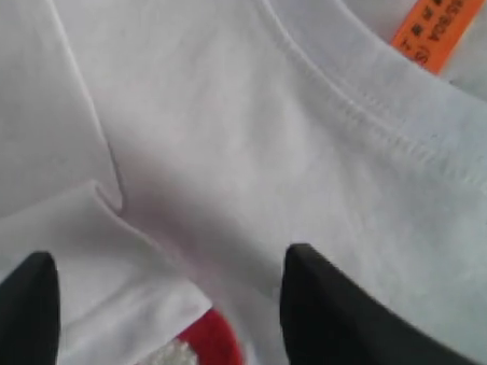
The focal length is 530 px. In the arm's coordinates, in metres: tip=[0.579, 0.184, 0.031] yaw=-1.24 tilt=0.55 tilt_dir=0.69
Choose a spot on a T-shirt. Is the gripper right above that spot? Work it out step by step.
T-shirt: pixel (268, 124)
Where the gripper would land: (190, 283)
Error right in the picture ≈ 0.022 m
Error up in the picture ≈ 0.044 m
Picture right, in the arm's axes = (cos(yaw), sin(yaw)) = (cos(-1.24), sin(-1.24)) = (0.325, -0.946)
Picture up, in the arm's axes = (-sin(yaw), cos(yaw)) = (0.946, 0.325)
Move = error right × picture right + error up × picture up = 0.022 × (0.325, -0.946) + 0.044 × (0.946, 0.325) = (0.049, -0.007) m
Target = tip + move = (0.579, 0.184) + (0.049, -0.007) = (0.628, 0.177) m
Distance to move = √(0.049² + (-0.007)²) = 0.049 m
Lined up (within 0.02 m)? 0.049 ≥ 0.02, so no
